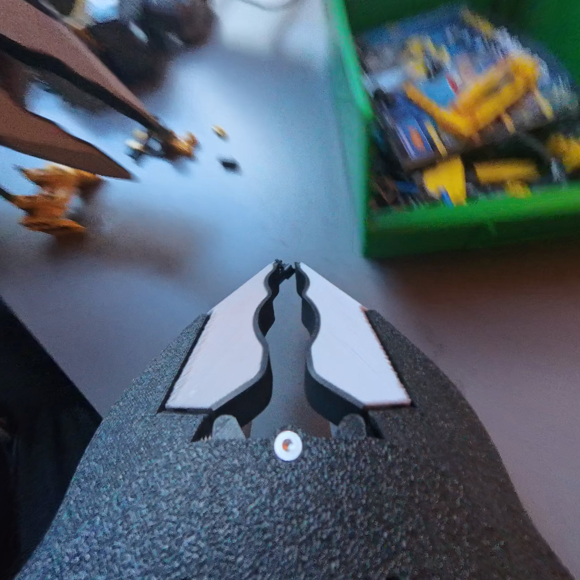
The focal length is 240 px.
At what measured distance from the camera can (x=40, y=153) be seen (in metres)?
0.148

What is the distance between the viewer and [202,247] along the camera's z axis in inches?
8.09

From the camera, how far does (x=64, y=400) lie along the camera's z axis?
10.52 inches

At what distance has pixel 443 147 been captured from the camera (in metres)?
0.177

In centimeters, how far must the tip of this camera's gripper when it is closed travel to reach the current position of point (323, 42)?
31.3

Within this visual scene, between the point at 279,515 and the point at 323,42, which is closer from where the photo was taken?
the point at 279,515

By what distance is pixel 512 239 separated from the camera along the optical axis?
14.0cm

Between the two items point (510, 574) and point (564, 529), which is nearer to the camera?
point (510, 574)

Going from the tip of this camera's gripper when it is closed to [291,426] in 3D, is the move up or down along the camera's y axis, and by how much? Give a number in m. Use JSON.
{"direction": "down", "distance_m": 0.096}

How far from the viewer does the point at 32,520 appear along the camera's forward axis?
8.37 inches

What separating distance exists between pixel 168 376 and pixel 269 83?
33.0 centimetres

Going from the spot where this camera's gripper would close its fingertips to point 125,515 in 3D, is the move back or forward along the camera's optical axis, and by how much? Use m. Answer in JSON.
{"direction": "back", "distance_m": 0.111}

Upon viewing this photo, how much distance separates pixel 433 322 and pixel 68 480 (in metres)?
0.346

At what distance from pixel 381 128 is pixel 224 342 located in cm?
20.7

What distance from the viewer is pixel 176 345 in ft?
0.265

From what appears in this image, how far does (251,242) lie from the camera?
7.87 inches

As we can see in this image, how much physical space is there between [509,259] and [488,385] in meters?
0.087

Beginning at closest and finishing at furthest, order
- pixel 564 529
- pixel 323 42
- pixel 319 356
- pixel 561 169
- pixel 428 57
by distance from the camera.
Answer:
pixel 319 356
pixel 564 529
pixel 561 169
pixel 428 57
pixel 323 42

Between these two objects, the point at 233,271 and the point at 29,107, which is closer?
the point at 233,271

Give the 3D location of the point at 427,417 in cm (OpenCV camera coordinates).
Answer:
(3.5, 3.2, 6.1)

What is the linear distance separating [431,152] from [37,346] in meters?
0.472

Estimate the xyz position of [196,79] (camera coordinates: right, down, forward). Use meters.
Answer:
(-0.115, -0.258, 0.299)

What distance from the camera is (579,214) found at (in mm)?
121

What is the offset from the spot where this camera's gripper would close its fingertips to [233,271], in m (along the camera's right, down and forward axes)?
(-0.044, -0.001, 0.040)

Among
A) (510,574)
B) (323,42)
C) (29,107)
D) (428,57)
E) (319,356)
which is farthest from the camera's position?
(29,107)

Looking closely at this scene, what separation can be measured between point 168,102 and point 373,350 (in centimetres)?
36.7

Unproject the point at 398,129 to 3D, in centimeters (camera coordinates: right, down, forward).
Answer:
(8.4, -12.4, 18.8)
